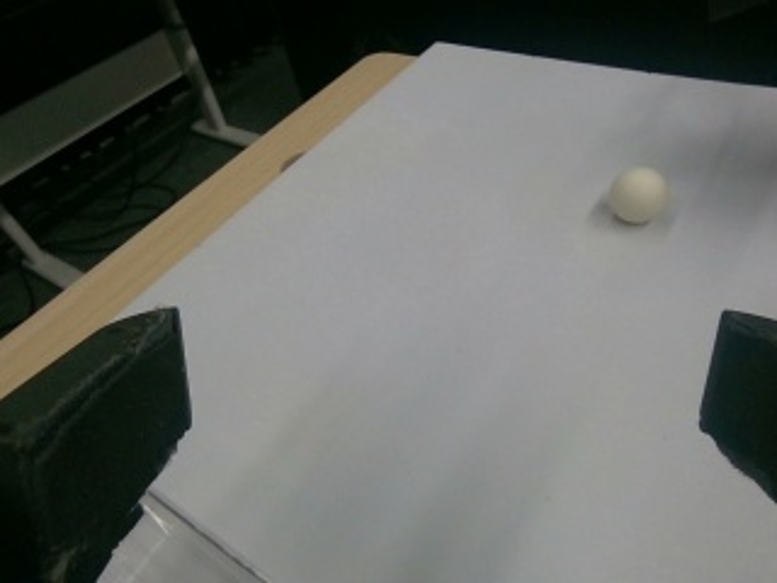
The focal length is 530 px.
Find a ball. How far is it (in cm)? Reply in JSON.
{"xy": [639, 193], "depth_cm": 37.0}
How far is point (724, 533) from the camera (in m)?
0.251
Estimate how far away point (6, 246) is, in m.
1.680
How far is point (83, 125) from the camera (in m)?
1.659
